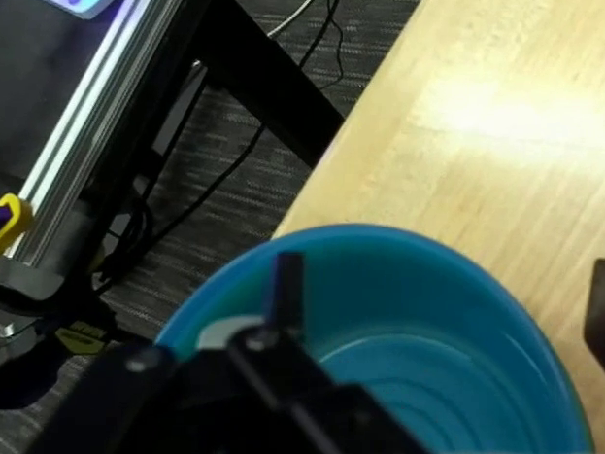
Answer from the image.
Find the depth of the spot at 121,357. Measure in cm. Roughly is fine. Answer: 11
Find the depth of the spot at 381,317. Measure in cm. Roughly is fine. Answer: 20
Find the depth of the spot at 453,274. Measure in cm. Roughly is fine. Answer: 18
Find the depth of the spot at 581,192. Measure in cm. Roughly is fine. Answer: 22
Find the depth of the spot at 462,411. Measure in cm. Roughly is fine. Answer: 19
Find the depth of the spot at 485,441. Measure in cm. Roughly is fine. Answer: 18
